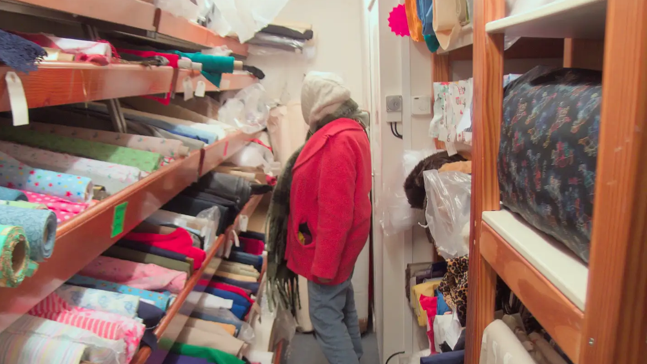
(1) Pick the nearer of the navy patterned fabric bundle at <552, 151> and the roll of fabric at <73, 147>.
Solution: navy patterned fabric bundle
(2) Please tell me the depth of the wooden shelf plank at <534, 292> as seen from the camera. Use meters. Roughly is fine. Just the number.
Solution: 1.7
